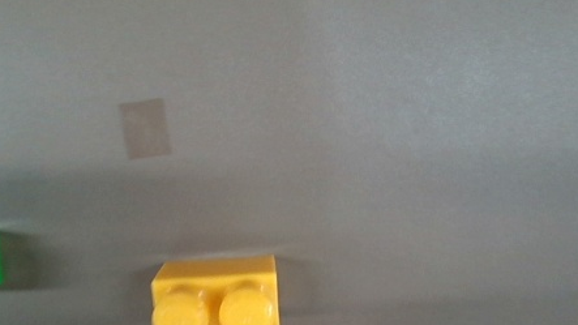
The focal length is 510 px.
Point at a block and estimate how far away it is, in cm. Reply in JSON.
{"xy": [222, 296], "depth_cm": 25.2}
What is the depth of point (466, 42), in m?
0.271
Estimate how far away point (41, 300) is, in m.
0.286
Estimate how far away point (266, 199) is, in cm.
28.1
